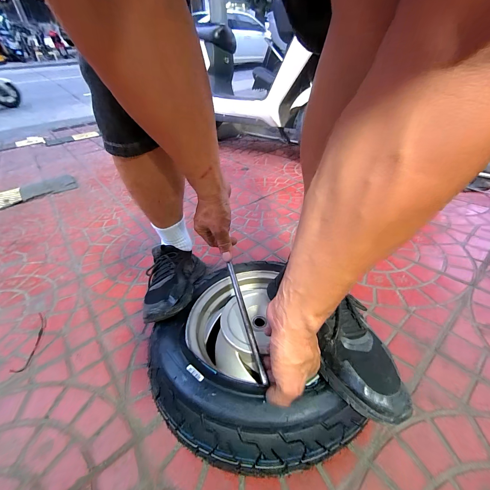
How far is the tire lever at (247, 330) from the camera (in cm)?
40.2
